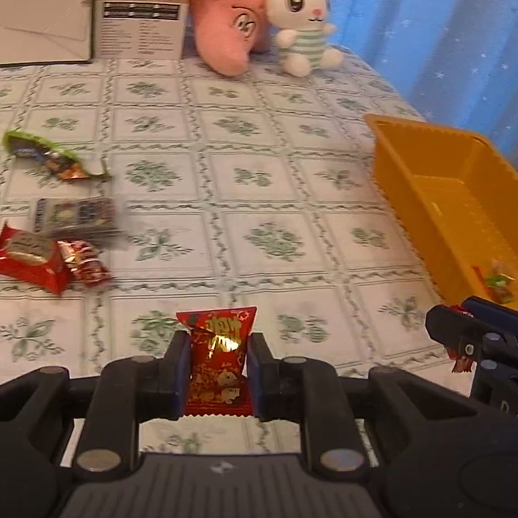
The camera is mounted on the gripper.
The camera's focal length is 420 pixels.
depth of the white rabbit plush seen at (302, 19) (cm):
55
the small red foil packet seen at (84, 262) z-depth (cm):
29
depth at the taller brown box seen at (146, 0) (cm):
51
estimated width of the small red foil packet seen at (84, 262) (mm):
26
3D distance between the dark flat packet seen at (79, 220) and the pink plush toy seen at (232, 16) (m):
0.42
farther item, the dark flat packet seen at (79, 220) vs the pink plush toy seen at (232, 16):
pink plush toy
